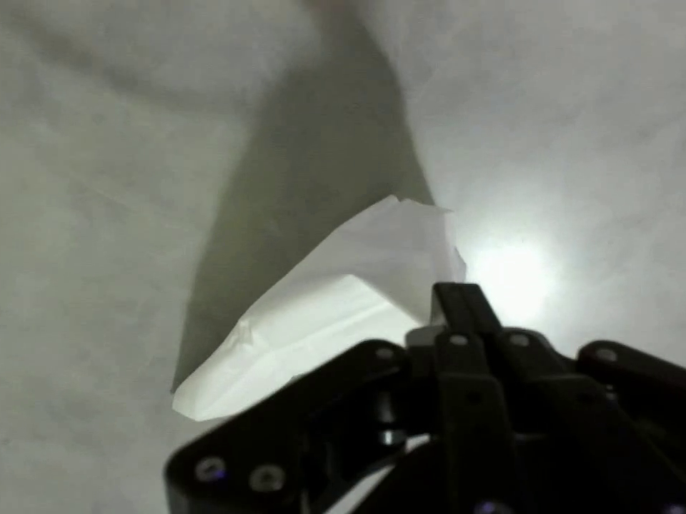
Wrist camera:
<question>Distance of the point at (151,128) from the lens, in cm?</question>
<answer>About 26.7 cm.</answer>
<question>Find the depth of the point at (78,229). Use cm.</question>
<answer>About 29.7 cm.</answer>
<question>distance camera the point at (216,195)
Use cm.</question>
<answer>About 28.1 cm.</answer>
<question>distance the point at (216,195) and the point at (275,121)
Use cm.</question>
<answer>About 5.2 cm.</answer>
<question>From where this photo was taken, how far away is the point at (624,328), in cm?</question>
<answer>About 29.9 cm.</answer>
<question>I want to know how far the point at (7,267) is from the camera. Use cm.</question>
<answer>About 31.3 cm.</answer>
